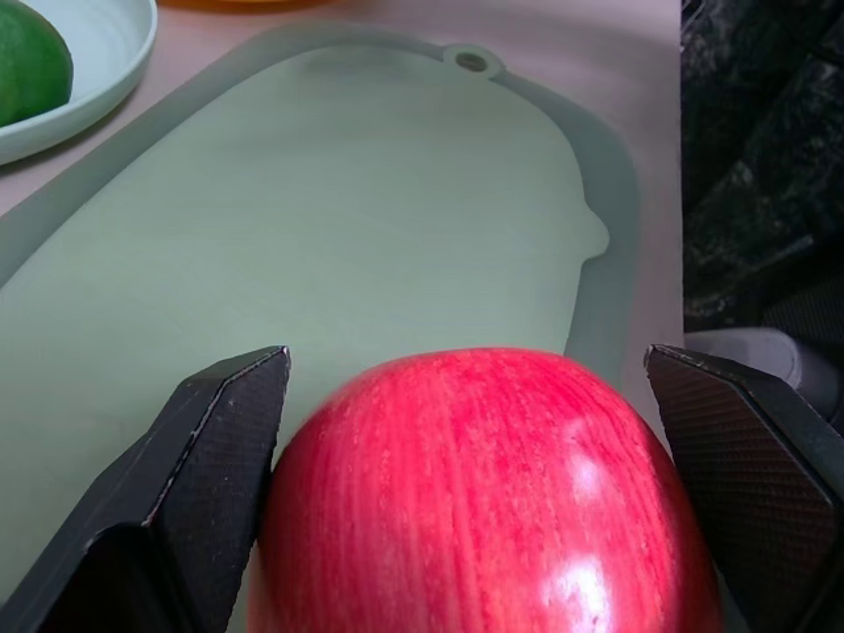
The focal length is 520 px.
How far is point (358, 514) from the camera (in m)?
0.07
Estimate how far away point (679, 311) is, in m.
0.20
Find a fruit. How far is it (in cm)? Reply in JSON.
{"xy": [470, 491], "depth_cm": 6.5}
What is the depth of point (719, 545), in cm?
7.6
